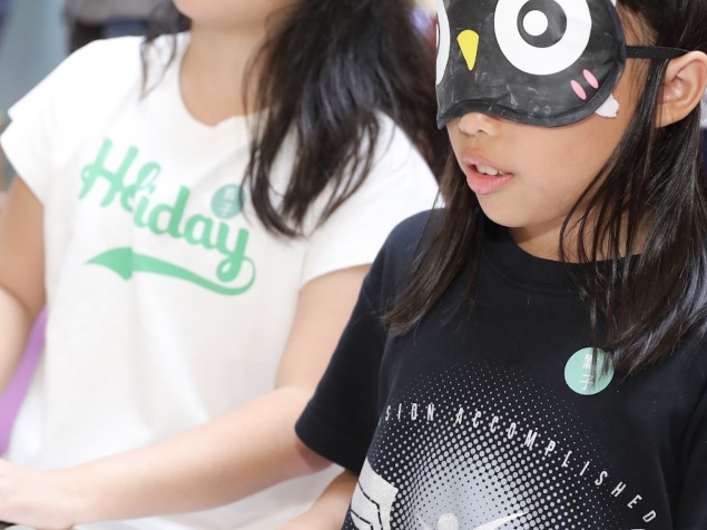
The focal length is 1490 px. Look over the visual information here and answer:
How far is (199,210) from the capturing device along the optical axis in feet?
5.64

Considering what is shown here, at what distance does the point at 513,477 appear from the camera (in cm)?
122

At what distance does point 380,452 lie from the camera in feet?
4.31

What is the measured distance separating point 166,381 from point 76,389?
0.38 feet

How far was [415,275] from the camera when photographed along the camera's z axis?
1373 millimetres

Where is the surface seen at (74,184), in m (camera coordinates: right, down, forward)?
(-0.33, -0.10, 1.77)

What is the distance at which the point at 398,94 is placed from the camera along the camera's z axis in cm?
177

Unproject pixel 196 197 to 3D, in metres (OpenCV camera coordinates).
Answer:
(-0.18, -0.08, 1.72)

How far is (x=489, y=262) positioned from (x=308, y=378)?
1.16ft

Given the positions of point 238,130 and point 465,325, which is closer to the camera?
point 465,325

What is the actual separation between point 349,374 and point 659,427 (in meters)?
0.34

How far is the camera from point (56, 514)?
136cm

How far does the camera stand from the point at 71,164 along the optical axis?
1.77 metres

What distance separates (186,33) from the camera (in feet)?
6.11

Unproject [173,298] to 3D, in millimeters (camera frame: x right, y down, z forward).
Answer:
(-209, 39, 1720)

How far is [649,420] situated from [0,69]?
542 cm

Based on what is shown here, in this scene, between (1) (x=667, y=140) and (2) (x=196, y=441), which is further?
(2) (x=196, y=441)

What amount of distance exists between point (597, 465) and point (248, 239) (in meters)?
0.62

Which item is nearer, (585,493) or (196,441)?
(585,493)

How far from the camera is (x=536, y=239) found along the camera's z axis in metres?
1.32

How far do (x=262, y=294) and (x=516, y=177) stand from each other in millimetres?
525
